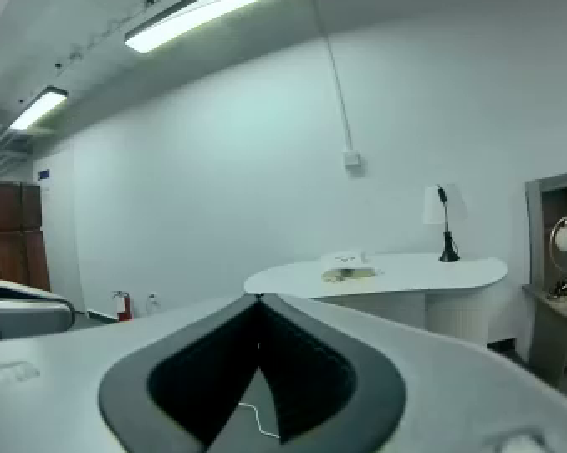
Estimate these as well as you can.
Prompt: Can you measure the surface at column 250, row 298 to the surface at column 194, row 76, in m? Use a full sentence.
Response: distance from the surface at column 250, row 298 to the surface at column 194, row 76 is roughly 2.08 metres

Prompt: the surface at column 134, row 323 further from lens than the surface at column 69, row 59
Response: no

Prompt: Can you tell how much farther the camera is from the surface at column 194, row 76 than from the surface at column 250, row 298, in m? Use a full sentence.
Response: The surface at column 194, row 76 is farther from the camera than the surface at column 250, row 298 by 1.56 metres.

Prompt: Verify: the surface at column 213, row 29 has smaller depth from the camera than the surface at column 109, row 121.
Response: yes

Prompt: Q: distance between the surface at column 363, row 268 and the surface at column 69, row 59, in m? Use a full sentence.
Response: The Euclidean distance from the surface at column 363, row 268 to the surface at column 69, row 59 measures 2.75 metres.

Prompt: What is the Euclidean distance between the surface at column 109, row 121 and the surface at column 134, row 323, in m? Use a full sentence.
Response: The surface at column 109, row 121 and the surface at column 134, row 323 are 2.78 metres apart.

